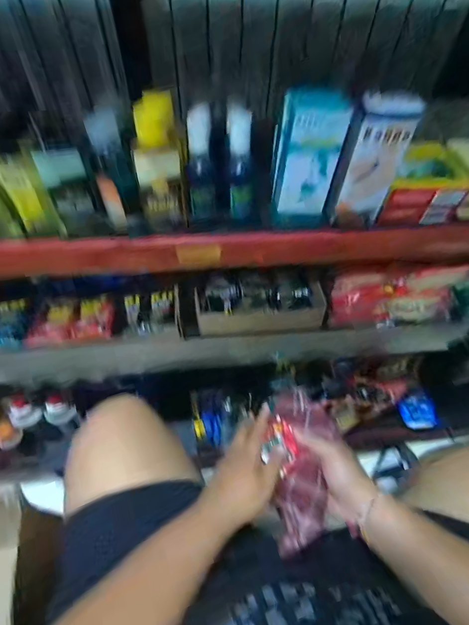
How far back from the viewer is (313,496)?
0.418 m

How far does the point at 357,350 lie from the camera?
0.698 meters

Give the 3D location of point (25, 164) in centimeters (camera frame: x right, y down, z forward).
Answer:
(-19.4, -13.6, 30.7)

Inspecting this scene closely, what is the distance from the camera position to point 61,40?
19.10 inches

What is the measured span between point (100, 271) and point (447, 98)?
0.757m

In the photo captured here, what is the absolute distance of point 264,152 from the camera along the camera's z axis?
360mm

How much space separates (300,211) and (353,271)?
22.9cm

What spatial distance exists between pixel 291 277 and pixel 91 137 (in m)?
0.404

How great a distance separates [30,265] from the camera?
399 millimetres

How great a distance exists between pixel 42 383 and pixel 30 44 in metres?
0.587

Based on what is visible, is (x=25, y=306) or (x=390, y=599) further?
(x=25, y=306)

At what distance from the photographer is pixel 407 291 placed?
0.552 m

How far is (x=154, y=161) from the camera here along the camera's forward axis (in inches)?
12.17

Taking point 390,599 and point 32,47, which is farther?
point 32,47

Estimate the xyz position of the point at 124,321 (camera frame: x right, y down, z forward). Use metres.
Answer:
(-0.193, 0.015, 0.580)

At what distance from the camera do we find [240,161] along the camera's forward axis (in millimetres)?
334

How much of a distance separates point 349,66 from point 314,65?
0.029 metres

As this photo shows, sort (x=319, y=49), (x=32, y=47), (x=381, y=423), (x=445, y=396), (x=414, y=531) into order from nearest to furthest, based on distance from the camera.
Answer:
1. (x=319, y=49)
2. (x=414, y=531)
3. (x=32, y=47)
4. (x=381, y=423)
5. (x=445, y=396)

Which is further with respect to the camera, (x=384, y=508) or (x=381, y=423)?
(x=381, y=423)

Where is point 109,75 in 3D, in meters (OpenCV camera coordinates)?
(-0.197, -0.373, 0.521)

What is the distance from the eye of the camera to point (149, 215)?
0.346m

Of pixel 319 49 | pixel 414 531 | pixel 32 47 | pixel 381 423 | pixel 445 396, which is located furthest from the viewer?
pixel 445 396

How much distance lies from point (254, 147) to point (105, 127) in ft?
0.468
